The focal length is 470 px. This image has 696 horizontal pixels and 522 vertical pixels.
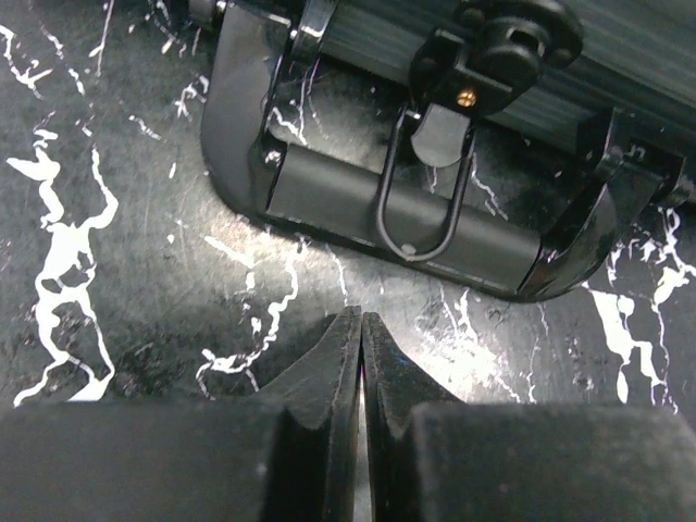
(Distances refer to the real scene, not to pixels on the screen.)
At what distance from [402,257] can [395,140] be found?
3.7cm

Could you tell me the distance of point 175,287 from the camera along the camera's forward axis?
0.499 ft

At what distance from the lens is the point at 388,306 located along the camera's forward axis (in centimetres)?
16.5

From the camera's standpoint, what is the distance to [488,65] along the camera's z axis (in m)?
0.118

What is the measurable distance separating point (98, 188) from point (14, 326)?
4.8 cm

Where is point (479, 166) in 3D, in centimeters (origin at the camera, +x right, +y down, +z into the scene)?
(4.9, -3.5, 17.5)

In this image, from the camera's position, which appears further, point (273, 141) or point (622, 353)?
point (622, 353)

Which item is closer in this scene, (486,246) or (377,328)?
(377,328)

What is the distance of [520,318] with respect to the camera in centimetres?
17.5

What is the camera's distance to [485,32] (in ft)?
0.374

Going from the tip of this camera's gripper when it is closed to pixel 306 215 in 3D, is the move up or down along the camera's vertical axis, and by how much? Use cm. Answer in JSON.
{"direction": "up", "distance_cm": 3.3}

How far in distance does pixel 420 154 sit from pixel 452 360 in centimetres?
7.4

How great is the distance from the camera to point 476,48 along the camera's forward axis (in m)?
0.118

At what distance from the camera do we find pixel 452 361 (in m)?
0.168

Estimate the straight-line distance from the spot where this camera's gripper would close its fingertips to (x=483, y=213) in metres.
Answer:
0.053

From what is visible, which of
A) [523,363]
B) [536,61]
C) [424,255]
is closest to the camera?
[536,61]

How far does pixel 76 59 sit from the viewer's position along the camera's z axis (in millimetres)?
151

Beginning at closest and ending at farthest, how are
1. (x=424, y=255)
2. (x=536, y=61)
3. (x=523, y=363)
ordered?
(x=536, y=61)
(x=424, y=255)
(x=523, y=363)

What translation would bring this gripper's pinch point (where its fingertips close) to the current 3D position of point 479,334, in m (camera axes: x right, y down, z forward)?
(0.044, 0.008, 0.022)

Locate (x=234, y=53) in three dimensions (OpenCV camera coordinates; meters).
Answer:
(-0.030, -0.055, 0.127)

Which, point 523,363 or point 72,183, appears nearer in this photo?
point 72,183

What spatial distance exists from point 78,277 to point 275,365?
66 mm

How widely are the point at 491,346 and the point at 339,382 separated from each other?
3.91 inches

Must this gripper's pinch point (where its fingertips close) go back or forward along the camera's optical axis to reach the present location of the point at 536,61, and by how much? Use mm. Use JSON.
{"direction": "back", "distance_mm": 36}

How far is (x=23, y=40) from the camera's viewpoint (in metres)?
0.148

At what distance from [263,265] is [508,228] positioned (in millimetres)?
82

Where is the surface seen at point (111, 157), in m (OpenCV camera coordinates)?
(-0.074, -0.033, 0.151)
